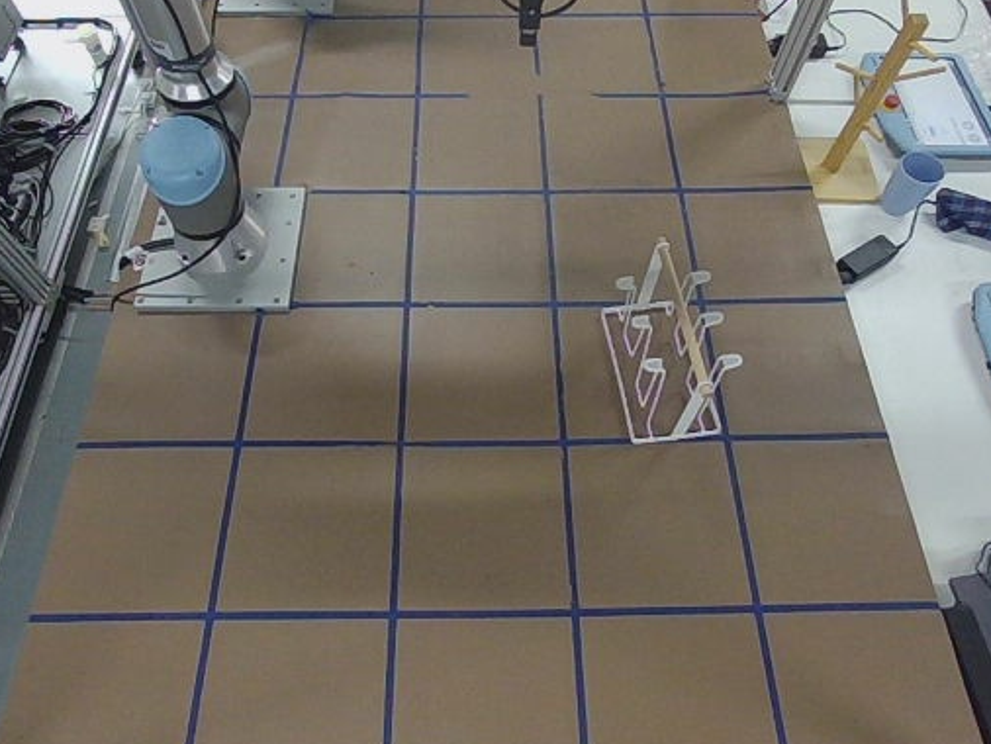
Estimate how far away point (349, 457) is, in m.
1.051
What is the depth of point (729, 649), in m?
0.917
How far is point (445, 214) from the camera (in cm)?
127.2
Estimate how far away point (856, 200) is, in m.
1.374
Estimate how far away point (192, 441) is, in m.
1.061
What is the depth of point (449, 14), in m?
1.546
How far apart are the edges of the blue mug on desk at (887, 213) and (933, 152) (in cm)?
12.5
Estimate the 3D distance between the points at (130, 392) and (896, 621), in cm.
112.0
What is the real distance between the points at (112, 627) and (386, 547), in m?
0.364
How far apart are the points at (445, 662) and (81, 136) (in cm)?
210.6
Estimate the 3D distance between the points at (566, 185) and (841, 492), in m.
0.669
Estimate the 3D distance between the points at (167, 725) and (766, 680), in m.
0.741
